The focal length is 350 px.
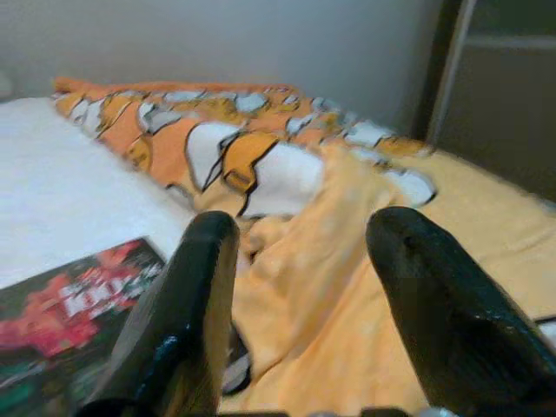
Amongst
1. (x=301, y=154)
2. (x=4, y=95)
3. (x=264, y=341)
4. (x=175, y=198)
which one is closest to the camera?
(x=264, y=341)

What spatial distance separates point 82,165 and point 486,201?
0.631m

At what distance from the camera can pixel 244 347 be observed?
0.790 feet

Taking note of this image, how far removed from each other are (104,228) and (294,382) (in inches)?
12.23

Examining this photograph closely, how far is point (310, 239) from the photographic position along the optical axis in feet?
0.799

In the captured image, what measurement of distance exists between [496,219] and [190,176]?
0.387 meters

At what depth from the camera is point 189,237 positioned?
3.23 inches

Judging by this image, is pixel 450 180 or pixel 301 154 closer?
pixel 301 154

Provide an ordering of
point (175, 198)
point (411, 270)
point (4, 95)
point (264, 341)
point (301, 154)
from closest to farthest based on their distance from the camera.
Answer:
point (411, 270) → point (264, 341) → point (301, 154) → point (175, 198) → point (4, 95)

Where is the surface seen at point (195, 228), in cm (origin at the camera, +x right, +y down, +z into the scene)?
(-2.1, 0.6, 8.8)

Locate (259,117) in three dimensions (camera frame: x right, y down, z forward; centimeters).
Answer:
(-4.8, -21.5, 87.2)

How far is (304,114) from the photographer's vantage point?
2.860 feet

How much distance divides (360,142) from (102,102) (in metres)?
0.565

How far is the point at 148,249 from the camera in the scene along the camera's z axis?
350mm

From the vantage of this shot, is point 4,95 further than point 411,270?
Yes

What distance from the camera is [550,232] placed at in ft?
1.361

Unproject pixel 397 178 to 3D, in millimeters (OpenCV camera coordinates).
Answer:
(180, -38, 526)

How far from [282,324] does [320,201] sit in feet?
0.298

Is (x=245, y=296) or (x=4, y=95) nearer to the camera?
(x=245, y=296)

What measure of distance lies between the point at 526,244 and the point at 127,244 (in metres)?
0.436

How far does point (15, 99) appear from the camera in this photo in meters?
1.045

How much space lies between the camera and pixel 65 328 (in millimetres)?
262

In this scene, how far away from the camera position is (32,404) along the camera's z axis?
212mm
